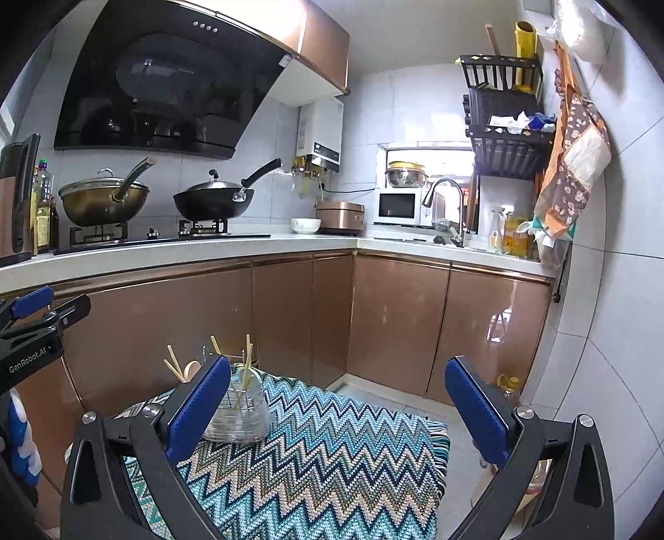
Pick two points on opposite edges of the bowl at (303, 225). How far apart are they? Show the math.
Actual size ≈ 16.7 cm
Edges: (291, 226), (319, 226)
Apparent size = 319 - 291 = 28 px
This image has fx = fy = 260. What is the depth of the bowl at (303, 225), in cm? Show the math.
Depth = focal length · actual size / apparent size = 260 · 16.7 / 28 = 155.1 cm
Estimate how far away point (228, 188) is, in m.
0.755
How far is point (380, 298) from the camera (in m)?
1.175
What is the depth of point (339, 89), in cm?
113.7
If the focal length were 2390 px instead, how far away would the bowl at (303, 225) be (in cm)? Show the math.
Depth = focal length · actual size / apparent size = 2390 · 16.7 / 28 = 1425.5 cm
